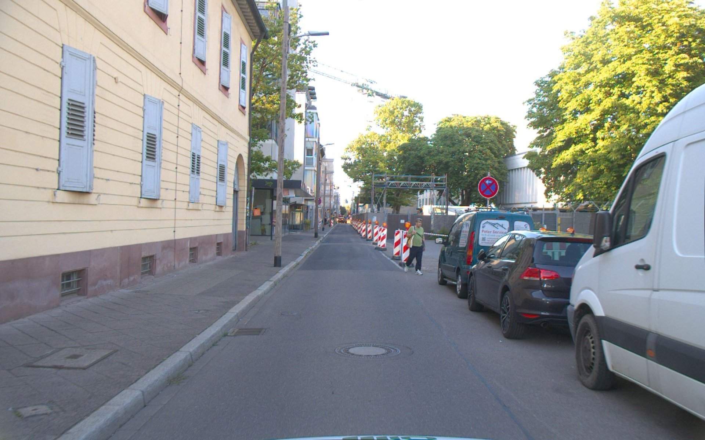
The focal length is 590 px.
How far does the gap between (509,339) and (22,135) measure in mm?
6766

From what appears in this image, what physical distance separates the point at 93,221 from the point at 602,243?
7.97 m

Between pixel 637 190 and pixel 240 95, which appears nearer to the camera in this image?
pixel 637 190

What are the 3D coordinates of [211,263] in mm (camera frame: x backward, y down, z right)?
(-18030, 1365, -4461)

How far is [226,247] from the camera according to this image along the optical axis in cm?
2072

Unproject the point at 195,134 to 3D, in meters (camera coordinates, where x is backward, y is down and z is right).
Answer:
(-16.18, -2.15, -4.45)

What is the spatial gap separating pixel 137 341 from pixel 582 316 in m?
4.88

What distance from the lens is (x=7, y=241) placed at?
728cm

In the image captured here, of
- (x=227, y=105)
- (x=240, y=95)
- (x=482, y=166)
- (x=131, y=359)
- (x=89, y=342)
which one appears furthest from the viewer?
(x=482, y=166)

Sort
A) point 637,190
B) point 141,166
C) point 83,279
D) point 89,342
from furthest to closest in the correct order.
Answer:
point 141,166, point 83,279, point 89,342, point 637,190

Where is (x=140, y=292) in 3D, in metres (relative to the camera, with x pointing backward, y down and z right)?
(-10.94, 1.34, -4.03)

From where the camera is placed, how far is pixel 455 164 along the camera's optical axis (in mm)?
69737

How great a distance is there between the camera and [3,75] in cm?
714

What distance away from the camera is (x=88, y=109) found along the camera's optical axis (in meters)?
9.13

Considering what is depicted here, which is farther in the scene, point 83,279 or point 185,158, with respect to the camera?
point 185,158

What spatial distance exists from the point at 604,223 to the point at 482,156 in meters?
65.7

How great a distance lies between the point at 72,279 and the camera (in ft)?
31.4

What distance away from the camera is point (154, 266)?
13.1 metres

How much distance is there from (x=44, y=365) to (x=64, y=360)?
11.3 inches

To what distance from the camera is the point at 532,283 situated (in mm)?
7669

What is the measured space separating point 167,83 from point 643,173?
11.2 meters

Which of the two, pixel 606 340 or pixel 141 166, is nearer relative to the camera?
pixel 606 340

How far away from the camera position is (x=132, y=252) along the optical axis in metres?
11.6
